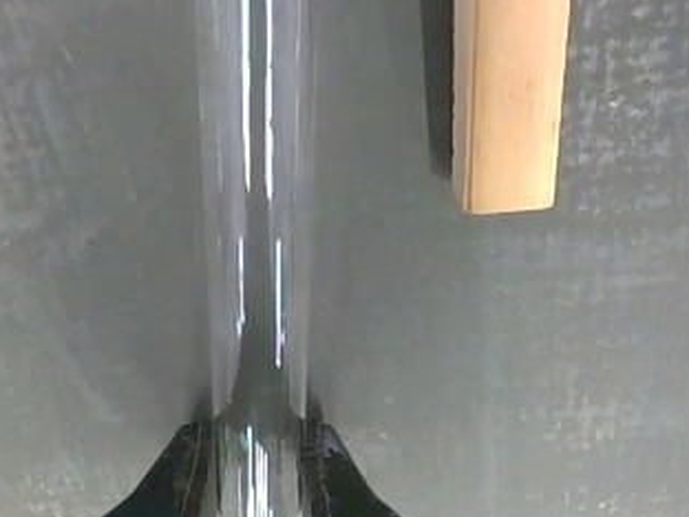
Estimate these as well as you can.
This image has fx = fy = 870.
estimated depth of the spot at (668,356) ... 14.8 cm
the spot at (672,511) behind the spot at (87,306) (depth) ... 3.1 cm
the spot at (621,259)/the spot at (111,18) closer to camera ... The spot at (111,18)
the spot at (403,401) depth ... 14.7 cm
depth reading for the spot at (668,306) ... 14.3 cm
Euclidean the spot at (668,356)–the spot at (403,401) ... 4.4 cm
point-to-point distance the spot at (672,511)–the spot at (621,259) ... 5.7 cm
